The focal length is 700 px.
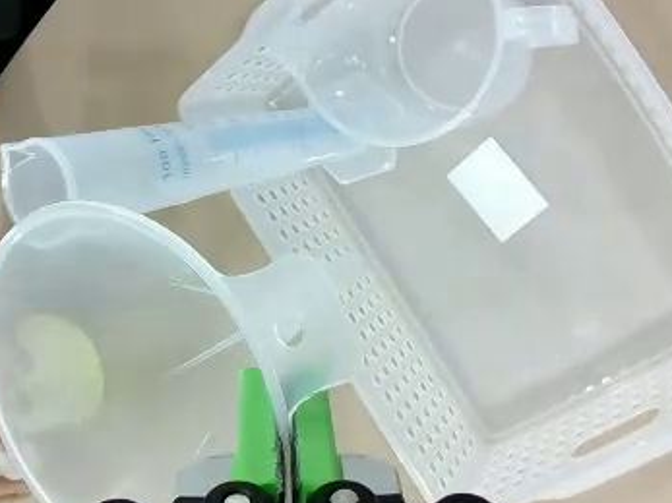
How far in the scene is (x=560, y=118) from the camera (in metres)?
0.374

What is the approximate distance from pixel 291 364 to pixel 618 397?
11.38 inches

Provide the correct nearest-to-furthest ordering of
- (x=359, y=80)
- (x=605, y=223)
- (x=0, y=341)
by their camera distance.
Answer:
(x=0, y=341), (x=605, y=223), (x=359, y=80)

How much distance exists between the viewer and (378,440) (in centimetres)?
46.9

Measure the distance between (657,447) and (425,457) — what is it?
0.422 feet

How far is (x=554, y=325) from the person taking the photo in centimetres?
40.0

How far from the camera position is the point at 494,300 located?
1.353ft

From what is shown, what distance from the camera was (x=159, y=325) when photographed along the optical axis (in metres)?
0.212

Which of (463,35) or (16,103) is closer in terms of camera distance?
(463,35)

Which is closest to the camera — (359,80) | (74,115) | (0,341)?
(0,341)

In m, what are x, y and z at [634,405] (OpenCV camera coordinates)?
(0.162, 0.083, 0.353)

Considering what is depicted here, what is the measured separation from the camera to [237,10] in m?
0.445

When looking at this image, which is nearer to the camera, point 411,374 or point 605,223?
point 605,223

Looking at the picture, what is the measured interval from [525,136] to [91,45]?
1.080 ft

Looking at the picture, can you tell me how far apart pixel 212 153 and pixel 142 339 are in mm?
81

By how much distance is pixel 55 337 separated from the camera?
7.89 inches

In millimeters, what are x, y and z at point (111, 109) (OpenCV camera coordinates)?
(-168, -107, 505)

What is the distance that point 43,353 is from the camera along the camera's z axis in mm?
199

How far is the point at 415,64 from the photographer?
1.316ft

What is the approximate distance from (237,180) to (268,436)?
171 mm

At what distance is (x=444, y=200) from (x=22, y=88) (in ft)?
1.210

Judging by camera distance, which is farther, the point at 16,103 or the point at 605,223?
the point at 16,103

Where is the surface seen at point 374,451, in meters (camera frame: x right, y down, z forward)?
(0.028, 0.137, 0.470)
